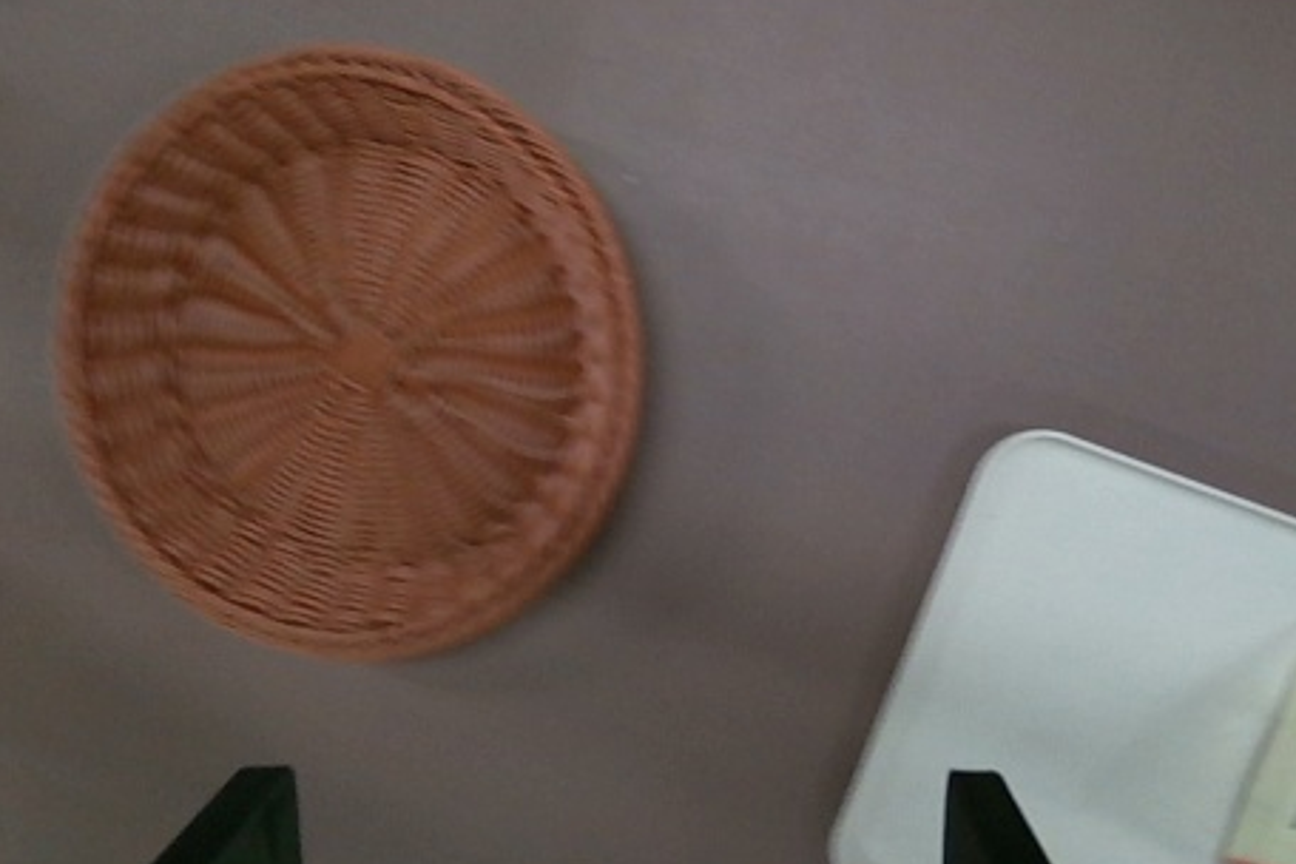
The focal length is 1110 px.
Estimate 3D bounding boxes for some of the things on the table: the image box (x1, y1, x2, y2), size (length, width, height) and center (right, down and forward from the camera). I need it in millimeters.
brown wicker basket: [60, 48, 642, 659], [285, 281, 61], [-145, -37, 561] mm

